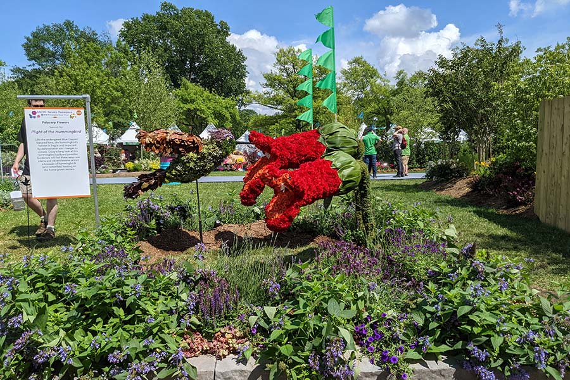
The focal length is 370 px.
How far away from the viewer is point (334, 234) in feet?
16.8

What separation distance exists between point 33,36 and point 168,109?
4678 cm

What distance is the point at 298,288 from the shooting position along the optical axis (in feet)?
8.73

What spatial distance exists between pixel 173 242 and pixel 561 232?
6.12m

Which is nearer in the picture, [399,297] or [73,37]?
[399,297]

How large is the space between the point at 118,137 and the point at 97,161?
17.6 meters

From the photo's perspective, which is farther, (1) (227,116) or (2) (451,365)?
(1) (227,116)

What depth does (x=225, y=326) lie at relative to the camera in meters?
2.72

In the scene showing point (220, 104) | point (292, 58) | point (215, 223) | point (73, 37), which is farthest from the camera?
point (73, 37)

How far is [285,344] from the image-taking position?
2305 millimetres

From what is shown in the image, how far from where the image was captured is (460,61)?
37.8ft

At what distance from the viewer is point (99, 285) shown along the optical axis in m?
2.46

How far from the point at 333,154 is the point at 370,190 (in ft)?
2.83

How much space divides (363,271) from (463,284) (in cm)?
79

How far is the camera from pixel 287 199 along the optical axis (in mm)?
3227

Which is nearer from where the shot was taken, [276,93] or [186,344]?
[186,344]

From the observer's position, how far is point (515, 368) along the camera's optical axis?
2223 mm

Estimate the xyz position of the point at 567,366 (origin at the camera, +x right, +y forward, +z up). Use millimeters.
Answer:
(1711, 2225, -1070)

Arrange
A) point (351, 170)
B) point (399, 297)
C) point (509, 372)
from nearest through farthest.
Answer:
1. point (509, 372)
2. point (399, 297)
3. point (351, 170)

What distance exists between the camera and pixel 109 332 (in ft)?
7.62

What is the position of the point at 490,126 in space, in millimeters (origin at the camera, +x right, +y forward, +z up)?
(6545, 11680, 2027)

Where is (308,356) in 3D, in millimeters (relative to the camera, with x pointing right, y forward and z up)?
(146, 2260, -1028)

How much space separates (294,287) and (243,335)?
0.52 meters
